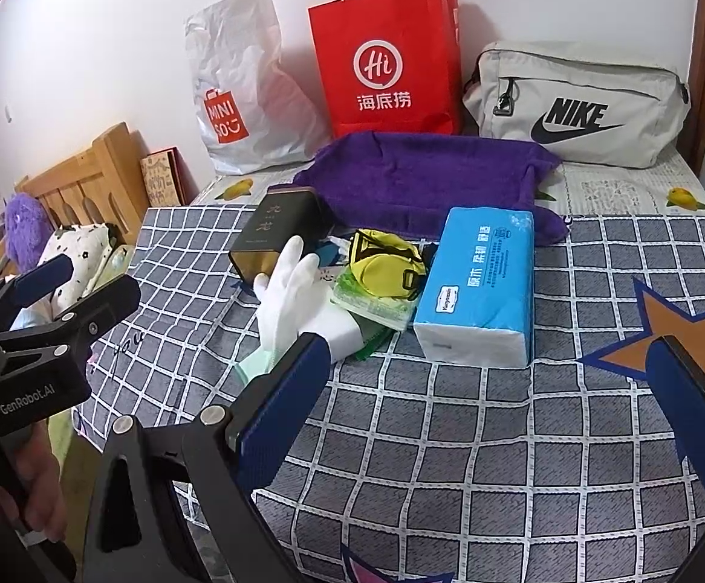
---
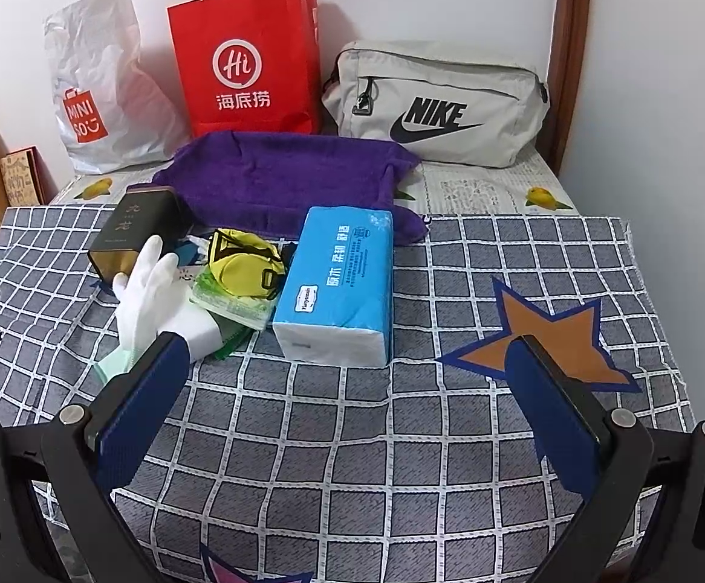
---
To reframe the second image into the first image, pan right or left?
left

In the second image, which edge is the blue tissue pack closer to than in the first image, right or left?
left

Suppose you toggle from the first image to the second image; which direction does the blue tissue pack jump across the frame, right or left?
left

